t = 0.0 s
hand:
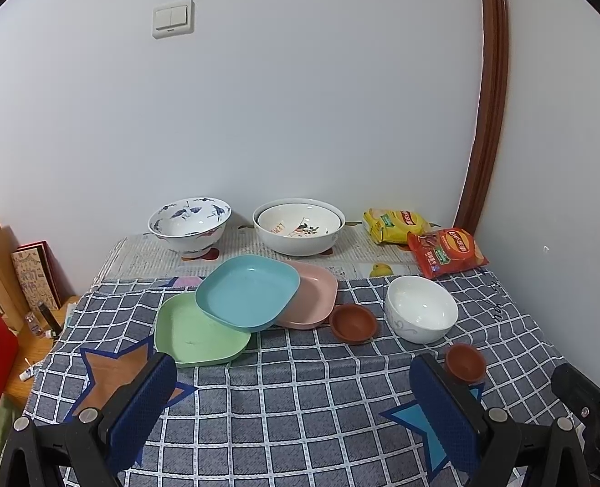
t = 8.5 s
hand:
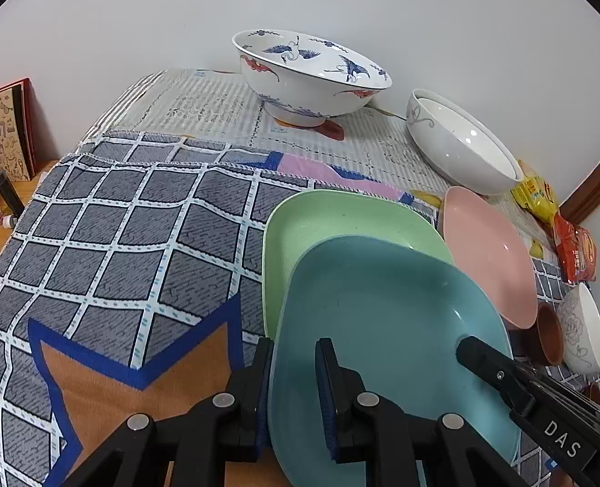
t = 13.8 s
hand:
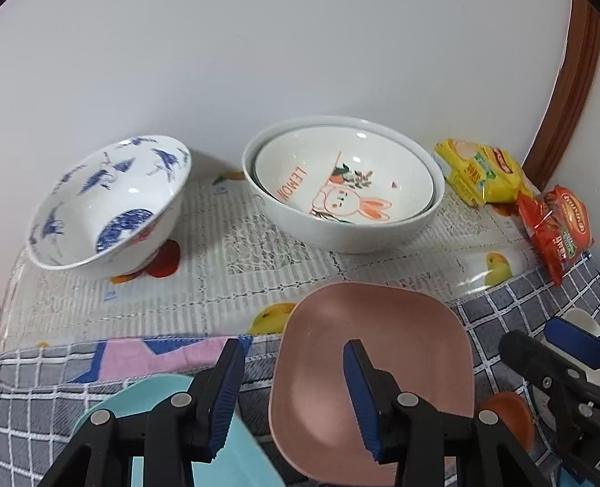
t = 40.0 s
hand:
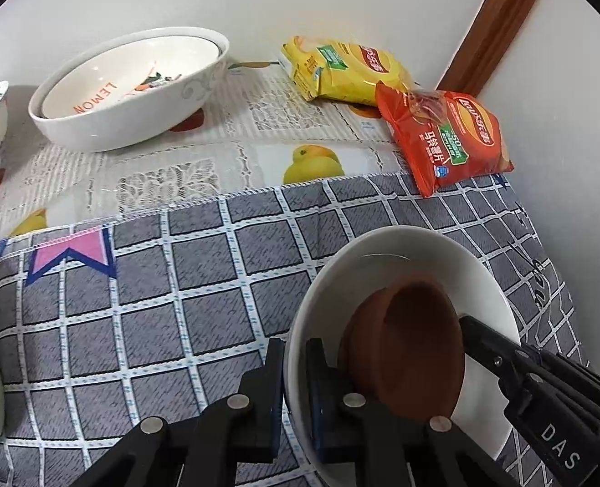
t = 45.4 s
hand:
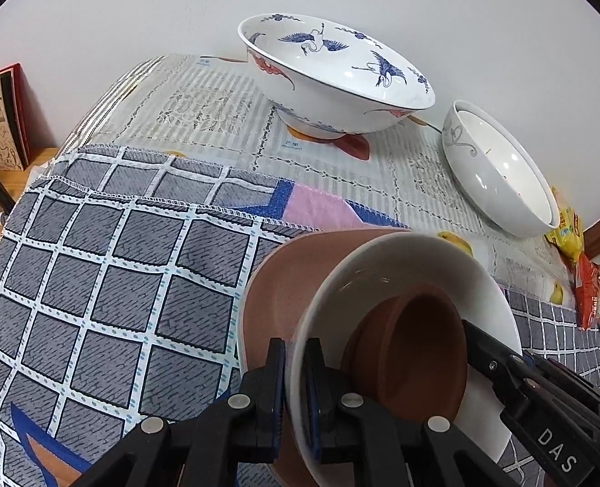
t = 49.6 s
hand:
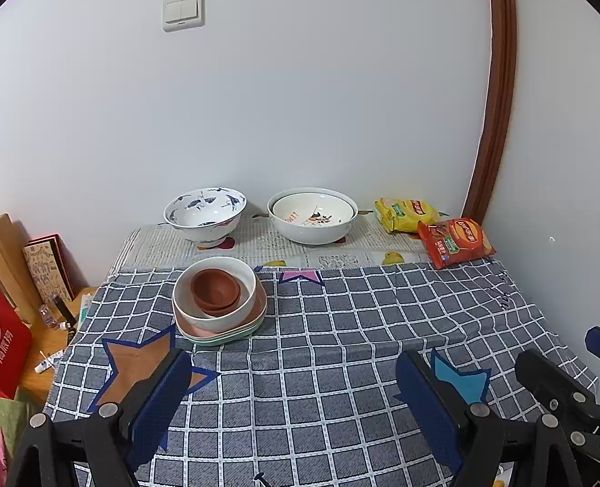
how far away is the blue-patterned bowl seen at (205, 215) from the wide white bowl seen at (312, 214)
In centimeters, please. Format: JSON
{"answer_cm": 26.0}

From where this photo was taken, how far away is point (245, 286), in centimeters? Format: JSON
{"answer_cm": 41.1}

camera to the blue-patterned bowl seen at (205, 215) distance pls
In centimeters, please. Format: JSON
{"answer_cm": 64.4}

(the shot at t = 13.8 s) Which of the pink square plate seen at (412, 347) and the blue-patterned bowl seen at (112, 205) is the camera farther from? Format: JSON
{"answer": "blue-patterned bowl"}

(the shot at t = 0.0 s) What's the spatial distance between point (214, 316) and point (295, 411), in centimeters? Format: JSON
{"answer_cm": 17.9}

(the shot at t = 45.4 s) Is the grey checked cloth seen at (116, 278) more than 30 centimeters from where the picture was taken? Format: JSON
{"answer": false}

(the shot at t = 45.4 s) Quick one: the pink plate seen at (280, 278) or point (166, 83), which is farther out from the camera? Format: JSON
{"answer": "point (166, 83)"}

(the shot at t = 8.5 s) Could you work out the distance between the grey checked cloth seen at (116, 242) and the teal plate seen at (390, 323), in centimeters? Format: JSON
{"answer_cm": 17.4}

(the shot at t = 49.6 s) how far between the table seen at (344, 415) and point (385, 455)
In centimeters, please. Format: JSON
{"answer_cm": 7.6}

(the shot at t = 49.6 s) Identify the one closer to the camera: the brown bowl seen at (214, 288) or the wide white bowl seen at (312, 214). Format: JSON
{"answer": "brown bowl"}

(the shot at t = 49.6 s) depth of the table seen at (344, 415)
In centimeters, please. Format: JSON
{"answer_cm": 29.5}

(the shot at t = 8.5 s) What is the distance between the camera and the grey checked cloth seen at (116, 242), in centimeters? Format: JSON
{"answer_cm": 14.9}

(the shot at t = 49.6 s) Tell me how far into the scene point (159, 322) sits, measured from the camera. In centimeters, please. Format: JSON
{"answer_cm": 38.5}

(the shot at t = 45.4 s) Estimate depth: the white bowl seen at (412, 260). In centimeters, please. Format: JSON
{"answer_cm": 12.5}

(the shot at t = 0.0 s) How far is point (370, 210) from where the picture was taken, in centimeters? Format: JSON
{"answer_cm": 68.4}

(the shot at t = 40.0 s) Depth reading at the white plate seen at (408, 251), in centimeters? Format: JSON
{"answer_cm": 12.4}

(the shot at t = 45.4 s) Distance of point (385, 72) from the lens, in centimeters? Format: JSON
{"answer_cm": 25.6}

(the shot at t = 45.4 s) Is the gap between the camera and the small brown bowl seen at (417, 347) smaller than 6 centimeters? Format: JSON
{"answer": false}

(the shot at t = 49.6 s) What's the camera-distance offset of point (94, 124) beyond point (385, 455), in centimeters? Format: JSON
{"answer_cm": 25.7}

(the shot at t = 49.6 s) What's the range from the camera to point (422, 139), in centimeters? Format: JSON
{"answer_cm": 66.8}

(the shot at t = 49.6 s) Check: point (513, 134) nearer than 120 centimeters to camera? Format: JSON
{"answer": true}

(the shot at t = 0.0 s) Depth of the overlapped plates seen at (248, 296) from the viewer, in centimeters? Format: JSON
{"answer_cm": 42.0}

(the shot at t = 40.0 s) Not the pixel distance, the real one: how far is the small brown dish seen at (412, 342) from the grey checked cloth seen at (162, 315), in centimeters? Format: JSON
{"answer_cm": 13.8}

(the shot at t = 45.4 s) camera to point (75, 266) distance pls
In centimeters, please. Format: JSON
{"answer_cm": 12.7}

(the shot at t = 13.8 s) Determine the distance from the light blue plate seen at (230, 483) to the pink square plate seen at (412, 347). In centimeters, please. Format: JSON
{"answer_cm": 16.6}

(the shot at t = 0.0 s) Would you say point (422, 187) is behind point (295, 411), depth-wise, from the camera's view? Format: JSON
{"answer": true}

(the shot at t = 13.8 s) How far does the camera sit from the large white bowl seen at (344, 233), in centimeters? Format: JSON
{"answer_cm": 20.6}

